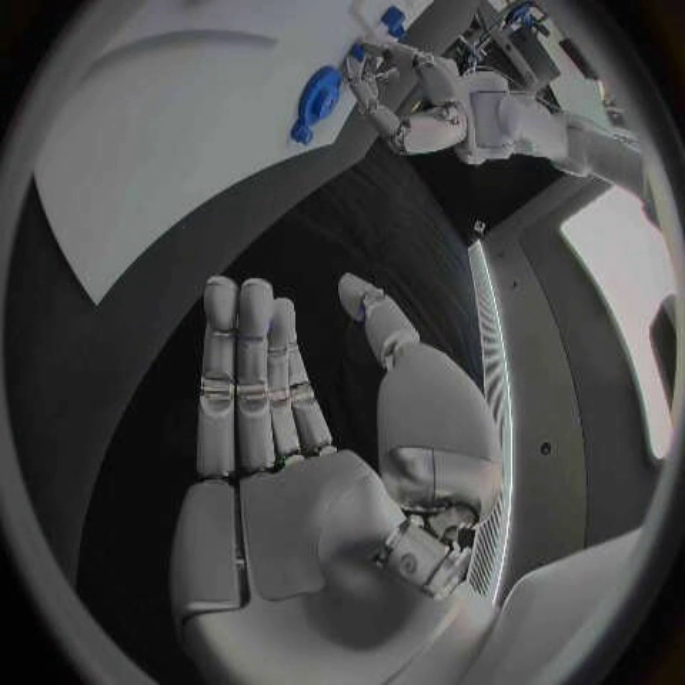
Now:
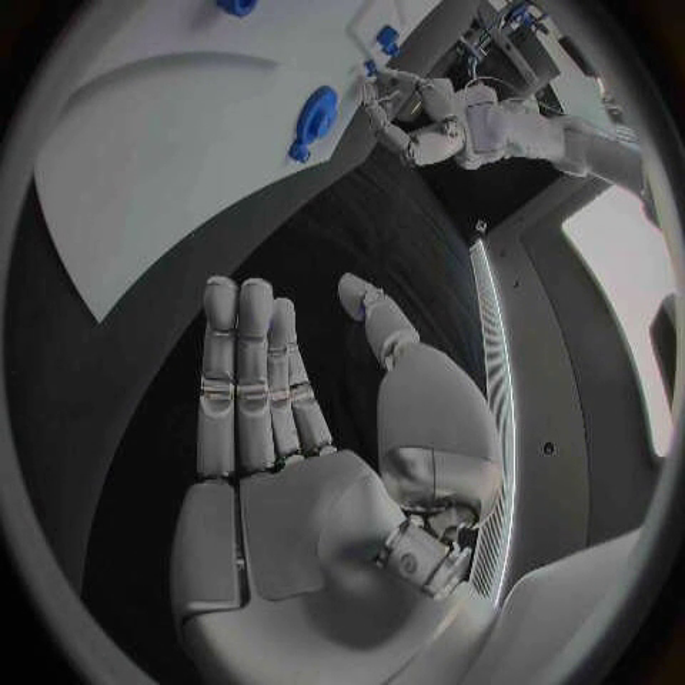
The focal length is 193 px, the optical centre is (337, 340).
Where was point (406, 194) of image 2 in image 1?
[404, 194]
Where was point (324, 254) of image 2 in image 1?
[323, 252]
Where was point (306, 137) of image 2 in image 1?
[308, 118]
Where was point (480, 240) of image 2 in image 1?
[478, 240]
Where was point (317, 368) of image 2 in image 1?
[317, 368]
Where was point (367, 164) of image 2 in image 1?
[365, 162]
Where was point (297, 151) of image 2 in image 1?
[299, 132]
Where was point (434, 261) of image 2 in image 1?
[433, 261]
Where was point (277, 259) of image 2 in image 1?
[275, 255]
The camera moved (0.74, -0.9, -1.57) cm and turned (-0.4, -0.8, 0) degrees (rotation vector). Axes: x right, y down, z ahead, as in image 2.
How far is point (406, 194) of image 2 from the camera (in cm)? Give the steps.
Match in image 1: (404, 194)
Lens distortion: too large to triangulate
Depth by eye ~ 163.2 cm
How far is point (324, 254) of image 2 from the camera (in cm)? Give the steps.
Match in image 1: (323, 252)
Lens distortion: too large to triangulate
Depth by eye ~ 82.5 cm
